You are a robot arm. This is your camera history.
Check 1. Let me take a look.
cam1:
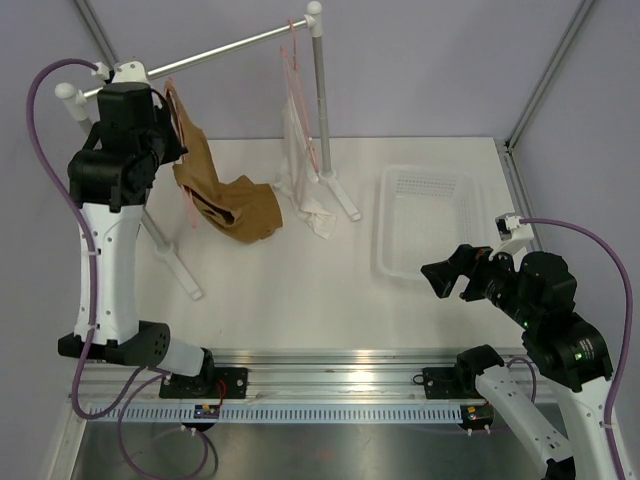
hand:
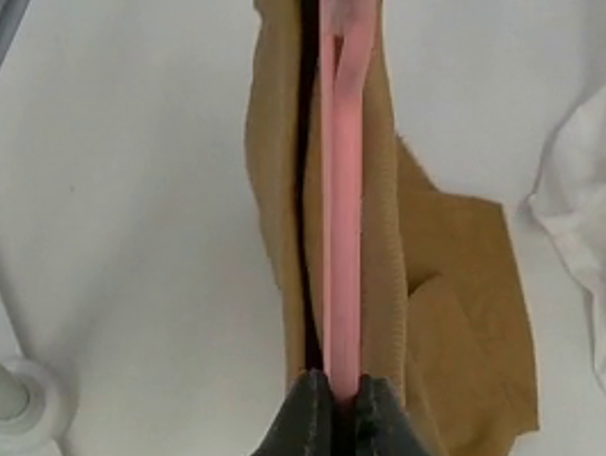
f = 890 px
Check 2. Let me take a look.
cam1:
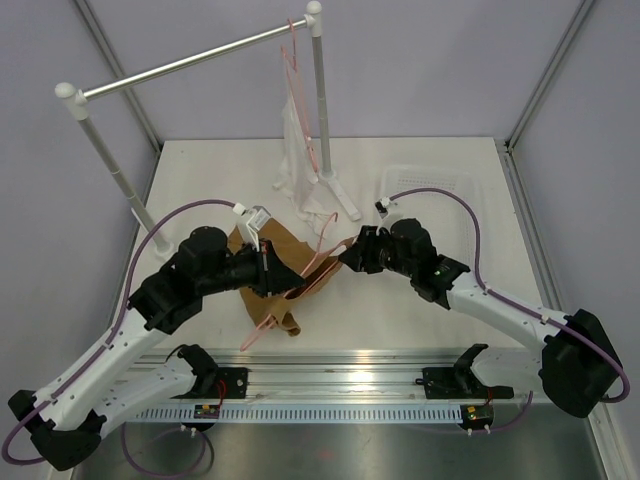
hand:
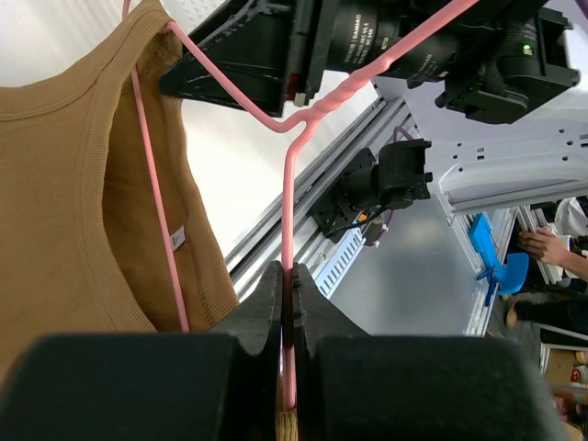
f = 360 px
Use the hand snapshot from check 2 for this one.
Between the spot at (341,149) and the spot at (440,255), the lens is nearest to the spot at (341,149).
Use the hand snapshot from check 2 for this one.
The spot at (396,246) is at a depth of 67 cm.
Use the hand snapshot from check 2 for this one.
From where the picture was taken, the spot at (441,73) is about 26 cm away.
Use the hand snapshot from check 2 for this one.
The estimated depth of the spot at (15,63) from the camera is 32 cm.
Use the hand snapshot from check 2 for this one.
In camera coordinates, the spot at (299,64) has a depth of 23 cm.
